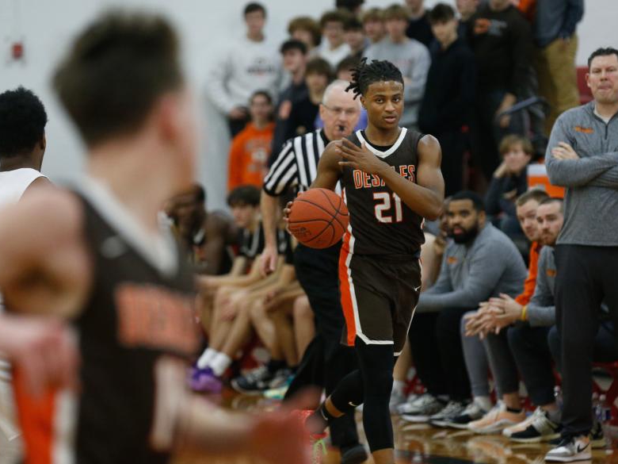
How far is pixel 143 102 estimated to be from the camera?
4398 mm

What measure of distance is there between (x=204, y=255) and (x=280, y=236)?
67.9 inches

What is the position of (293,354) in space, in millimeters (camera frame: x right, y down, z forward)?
(-134, 1064, 19031)

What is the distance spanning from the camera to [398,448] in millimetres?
14008

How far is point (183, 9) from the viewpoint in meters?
26.0

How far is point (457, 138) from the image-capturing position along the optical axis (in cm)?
1972

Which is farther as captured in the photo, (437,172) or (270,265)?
(270,265)

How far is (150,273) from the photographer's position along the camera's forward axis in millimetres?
4469

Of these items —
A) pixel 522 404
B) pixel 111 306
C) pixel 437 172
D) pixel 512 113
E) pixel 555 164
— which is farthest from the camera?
pixel 512 113

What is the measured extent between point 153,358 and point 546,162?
340 inches

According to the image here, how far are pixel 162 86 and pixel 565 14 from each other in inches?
631

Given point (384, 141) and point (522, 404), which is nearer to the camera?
point (384, 141)

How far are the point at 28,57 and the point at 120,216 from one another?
22.2 meters

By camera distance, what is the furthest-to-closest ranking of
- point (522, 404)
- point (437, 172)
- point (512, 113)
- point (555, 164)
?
point (512, 113) > point (522, 404) > point (555, 164) > point (437, 172)

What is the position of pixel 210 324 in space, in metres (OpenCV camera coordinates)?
(-0.91, 0.85, 20.33)

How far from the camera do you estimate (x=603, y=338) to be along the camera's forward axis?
44.0 feet

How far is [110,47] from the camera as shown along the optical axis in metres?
4.42

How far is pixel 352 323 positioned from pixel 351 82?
1453 mm

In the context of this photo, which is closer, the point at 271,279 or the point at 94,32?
the point at 94,32

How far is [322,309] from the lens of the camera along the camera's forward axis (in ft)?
43.4

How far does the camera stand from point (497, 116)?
19484 millimetres

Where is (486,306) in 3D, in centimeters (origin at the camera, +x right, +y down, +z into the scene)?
(117, 49, 1450)

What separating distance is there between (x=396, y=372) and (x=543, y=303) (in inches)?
111
